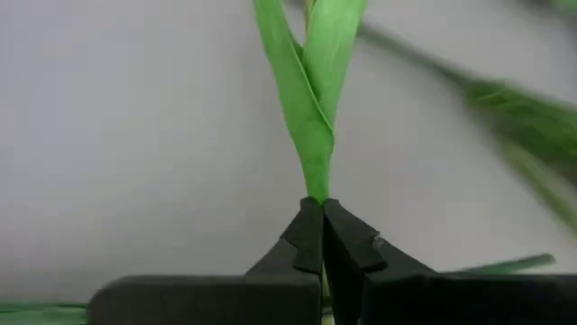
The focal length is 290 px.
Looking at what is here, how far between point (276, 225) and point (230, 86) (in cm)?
7.5

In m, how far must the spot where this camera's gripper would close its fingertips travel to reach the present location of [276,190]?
0.04

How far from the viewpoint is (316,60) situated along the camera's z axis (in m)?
0.11

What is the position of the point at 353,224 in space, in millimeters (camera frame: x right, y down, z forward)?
(17, 16, 80)

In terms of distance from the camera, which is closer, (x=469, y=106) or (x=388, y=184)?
(x=388, y=184)

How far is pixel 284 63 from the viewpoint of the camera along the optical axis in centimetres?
10.9

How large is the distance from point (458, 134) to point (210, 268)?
168 millimetres

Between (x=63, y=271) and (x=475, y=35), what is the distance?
10.76 inches

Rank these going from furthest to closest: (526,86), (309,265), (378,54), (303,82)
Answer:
1. (526,86)
2. (378,54)
3. (303,82)
4. (309,265)

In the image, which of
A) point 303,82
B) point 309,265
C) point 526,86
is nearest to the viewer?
point 309,265

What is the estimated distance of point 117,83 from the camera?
137 millimetres

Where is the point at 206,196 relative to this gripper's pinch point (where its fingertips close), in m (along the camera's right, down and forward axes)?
(-0.051, -0.004, 0.031)

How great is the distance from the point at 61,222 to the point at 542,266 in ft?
0.90

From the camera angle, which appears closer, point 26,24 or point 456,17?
point 26,24

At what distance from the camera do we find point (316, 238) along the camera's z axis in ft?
0.24

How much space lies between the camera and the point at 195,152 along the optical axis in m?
0.14

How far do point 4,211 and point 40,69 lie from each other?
62 millimetres

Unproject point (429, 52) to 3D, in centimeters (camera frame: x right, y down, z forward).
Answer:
(9.0, -7.3, 18.9)

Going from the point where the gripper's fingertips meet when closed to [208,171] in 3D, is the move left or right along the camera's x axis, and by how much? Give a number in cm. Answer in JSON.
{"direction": "left", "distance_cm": 5.0}

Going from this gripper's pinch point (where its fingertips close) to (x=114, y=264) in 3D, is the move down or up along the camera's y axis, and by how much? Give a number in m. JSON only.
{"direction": "down", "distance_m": 0.024}

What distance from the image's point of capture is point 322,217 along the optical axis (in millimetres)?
86

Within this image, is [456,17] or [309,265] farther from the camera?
[456,17]

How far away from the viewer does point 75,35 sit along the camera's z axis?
0.441 feet

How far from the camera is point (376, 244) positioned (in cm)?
6.9

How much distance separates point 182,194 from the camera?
0.14 m

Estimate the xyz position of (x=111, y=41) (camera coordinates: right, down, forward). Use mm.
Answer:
(-86, -59, 138)
